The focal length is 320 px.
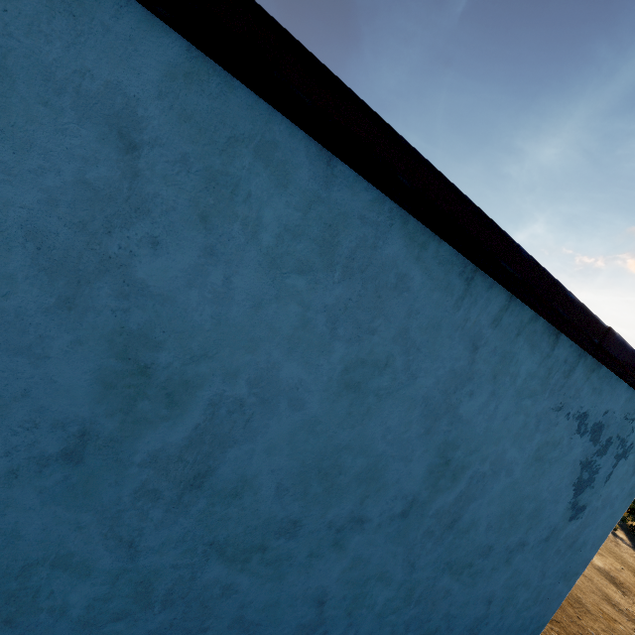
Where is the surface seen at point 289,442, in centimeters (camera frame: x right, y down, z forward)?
(-19, 82, 210)

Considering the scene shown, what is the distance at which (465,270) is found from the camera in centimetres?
220

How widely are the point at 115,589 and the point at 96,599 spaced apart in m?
0.11

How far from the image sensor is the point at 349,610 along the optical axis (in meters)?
2.87

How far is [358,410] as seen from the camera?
223 centimetres

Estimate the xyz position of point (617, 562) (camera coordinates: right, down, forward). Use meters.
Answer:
(12.13, 9.88, 12.83)

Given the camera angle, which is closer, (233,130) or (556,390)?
(233,130)

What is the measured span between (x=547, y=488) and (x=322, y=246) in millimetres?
3772

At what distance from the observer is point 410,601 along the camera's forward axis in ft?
10.4

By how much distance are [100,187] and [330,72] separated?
116 centimetres

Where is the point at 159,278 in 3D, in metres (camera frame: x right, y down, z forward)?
(-0.77, -0.19, 1.55)

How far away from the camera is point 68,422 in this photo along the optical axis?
1.60m

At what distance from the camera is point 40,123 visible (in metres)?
1.25

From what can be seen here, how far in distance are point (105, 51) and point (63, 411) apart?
1.60 meters

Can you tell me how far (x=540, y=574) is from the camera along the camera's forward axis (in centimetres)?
406

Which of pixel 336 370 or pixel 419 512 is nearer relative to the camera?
pixel 336 370

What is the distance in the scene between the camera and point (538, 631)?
459 centimetres

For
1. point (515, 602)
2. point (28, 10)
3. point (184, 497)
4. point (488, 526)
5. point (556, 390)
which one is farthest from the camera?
point (515, 602)

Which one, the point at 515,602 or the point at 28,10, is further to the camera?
the point at 515,602

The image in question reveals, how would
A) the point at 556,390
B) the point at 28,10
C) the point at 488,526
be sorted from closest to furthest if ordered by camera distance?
the point at 28,10 < the point at 556,390 < the point at 488,526

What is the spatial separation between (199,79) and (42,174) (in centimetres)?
76

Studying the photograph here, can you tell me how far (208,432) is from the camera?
6.16 ft

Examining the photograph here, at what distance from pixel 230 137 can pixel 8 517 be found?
2209mm
